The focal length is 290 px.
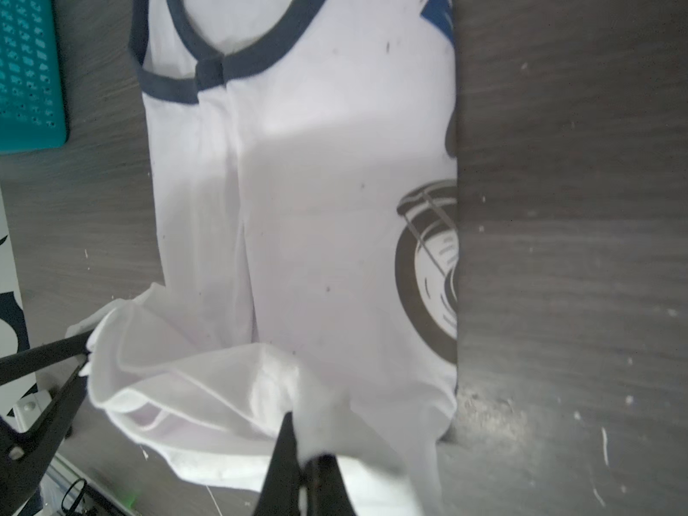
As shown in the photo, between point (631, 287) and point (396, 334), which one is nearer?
point (631, 287)

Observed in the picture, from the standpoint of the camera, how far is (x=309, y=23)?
171 mm

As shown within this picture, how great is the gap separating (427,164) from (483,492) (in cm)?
18.2

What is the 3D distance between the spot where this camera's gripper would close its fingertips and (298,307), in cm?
11.1

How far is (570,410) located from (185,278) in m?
0.269

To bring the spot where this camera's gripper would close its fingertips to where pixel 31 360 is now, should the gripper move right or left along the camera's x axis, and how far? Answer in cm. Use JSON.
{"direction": "left", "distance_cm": 16.2}

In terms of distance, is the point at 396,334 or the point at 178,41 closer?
the point at 396,334

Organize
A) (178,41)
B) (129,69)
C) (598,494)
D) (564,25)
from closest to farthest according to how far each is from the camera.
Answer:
(564,25), (598,494), (178,41), (129,69)

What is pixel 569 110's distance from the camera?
142 millimetres

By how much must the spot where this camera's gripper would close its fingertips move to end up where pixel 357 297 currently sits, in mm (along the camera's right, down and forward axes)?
(18, -27, 92)

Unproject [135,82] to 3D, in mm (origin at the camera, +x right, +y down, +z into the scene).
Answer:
(-201, -157, 256)

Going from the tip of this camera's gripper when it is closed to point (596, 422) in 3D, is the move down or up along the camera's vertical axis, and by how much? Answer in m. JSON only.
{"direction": "down", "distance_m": 0.023}

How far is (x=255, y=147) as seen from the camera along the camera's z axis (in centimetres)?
19.4

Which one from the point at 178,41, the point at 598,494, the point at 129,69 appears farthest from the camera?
the point at 129,69

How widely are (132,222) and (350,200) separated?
26.2 cm

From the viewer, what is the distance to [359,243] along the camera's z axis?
181mm

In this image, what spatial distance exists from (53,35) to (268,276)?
368 mm

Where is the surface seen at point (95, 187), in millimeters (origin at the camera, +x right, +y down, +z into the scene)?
(-298, -79, 313)

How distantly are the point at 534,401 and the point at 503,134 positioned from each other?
0.424 ft

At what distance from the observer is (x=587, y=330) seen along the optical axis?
151mm

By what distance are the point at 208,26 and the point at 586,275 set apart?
27.7 centimetres

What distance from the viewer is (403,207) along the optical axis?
0.559ft

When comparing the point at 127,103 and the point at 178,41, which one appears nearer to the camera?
the point at 178,41

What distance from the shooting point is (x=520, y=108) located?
0.148 m

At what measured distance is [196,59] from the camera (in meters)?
0.208

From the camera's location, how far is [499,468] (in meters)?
0.176

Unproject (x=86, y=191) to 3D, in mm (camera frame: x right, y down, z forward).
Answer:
(-318, -77, 321)
